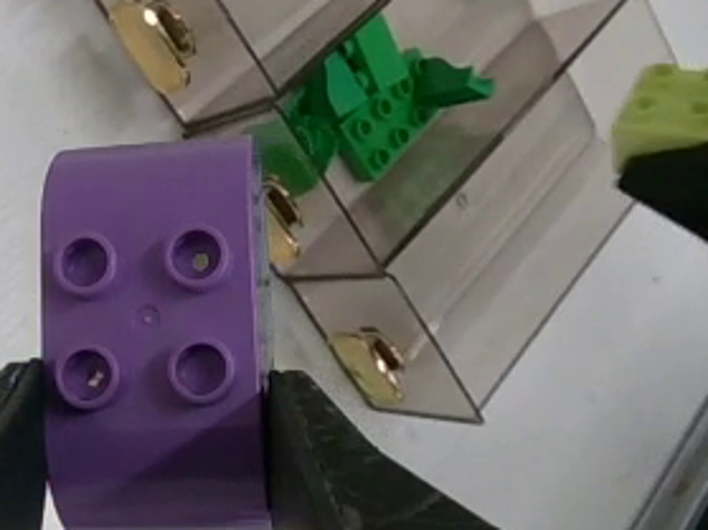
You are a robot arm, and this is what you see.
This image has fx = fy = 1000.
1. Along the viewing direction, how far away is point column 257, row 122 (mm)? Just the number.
369
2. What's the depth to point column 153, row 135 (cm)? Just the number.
39.5
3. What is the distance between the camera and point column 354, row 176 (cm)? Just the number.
46.3
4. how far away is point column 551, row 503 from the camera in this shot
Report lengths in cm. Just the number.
54.3
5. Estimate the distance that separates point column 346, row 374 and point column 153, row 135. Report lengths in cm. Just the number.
14.0
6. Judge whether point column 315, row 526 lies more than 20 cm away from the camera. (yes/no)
No
